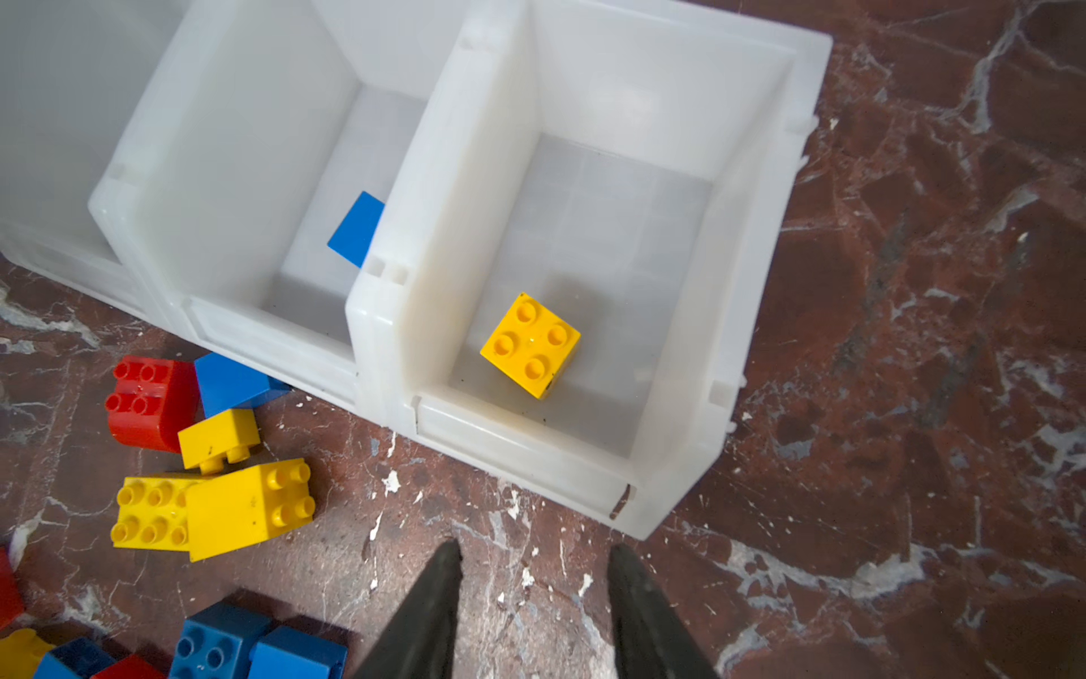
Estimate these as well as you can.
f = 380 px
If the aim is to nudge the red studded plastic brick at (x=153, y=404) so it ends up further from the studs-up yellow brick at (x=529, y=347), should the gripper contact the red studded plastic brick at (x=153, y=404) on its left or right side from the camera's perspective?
Right.
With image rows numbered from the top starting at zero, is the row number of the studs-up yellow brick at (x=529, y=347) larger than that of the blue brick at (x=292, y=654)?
No.
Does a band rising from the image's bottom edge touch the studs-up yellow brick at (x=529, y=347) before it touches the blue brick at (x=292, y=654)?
No.
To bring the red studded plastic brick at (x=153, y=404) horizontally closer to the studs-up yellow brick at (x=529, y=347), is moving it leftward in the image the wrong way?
Yes.
